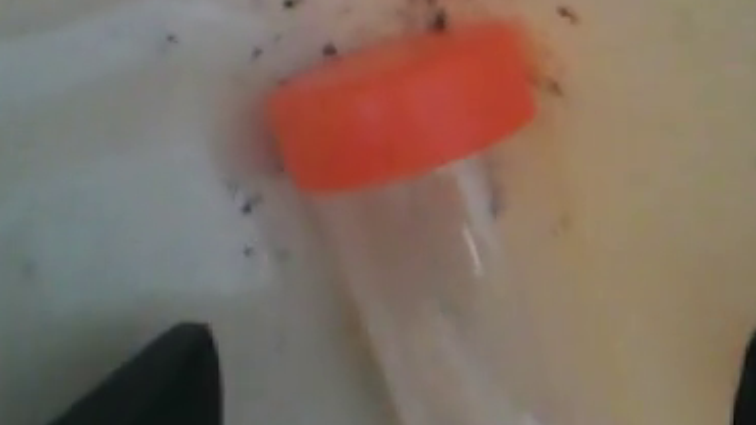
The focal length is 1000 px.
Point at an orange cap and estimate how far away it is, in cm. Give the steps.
Position in the image: (399, 109)
Opposite edges: (281, 146), (527, 68)
Apparent span = sqrt((527 - 281)^2 + (146 - 68)^2) = 258 px
Physical span: about 3.3 cm
Distance = focal length * physical span / apparent span = 1000 * 3.3 / 258 = 12.8 cm
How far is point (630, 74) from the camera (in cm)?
12.2
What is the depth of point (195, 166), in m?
0.13
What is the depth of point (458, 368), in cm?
14.7
